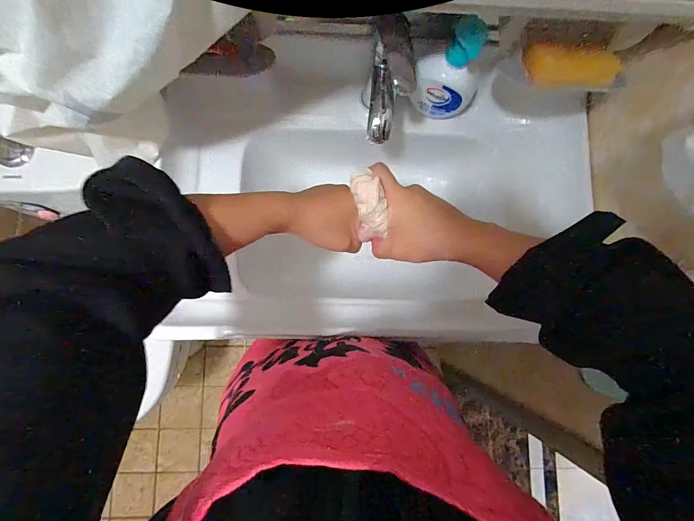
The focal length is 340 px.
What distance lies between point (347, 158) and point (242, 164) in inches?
7.72

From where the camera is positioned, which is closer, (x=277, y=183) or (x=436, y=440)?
(x=436, y=440)

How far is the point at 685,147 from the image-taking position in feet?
1.034

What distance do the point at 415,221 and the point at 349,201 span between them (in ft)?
0.244

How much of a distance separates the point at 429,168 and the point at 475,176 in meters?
0.085

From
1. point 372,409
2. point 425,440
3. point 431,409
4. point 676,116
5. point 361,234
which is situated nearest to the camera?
point 425,440

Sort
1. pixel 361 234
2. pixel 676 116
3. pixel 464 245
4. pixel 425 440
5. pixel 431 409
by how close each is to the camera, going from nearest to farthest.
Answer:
pixel 425 440
pixel 431 409
pixel 464 245
pixel 361 234
pixel 676 116

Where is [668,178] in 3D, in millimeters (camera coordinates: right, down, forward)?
(324, -83, 339)

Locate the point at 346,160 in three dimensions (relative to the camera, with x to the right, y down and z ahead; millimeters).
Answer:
(-1, -192, 646)

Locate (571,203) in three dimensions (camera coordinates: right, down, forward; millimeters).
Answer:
(370, -94, 553)

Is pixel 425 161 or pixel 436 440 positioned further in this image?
pixel 425 161

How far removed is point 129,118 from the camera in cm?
47.3

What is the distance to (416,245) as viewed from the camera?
13.57 inches

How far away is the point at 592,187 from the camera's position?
567 millimetres

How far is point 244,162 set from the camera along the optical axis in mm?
575

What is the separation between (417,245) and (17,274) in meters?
0.303

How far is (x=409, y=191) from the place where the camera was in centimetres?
34.9

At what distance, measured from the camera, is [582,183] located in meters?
0.547

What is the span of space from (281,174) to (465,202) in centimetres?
34.6

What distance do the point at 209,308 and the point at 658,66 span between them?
0.723 m

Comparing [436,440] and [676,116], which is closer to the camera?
[436,440]

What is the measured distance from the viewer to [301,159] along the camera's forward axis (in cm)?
62.7

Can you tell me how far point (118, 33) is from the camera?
0.273 metres
